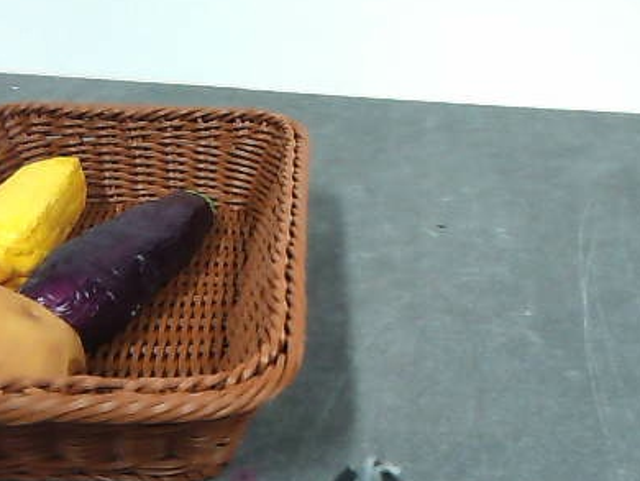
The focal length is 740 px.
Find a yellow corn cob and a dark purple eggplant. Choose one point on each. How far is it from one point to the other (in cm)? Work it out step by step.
Yellow corn cob: at (17, 224), depth: about 34.2 cm
Dark purple eggplant: at (96, 278), depth: about 31.5 cm
Offset in the image plane: about 5.3 cm
Depth offset = 34.2 - 31.5 = 2.7 cm
Total distance = sqrt(offset in the image plane^2 + depth offset^2) = sqrt(5.3^2 + 2.7^2) = 5.9 cm
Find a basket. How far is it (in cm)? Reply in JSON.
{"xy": [161, 407], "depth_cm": 23.0}
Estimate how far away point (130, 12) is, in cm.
66.4
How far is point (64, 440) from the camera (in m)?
0.253
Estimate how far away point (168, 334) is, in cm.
35.7
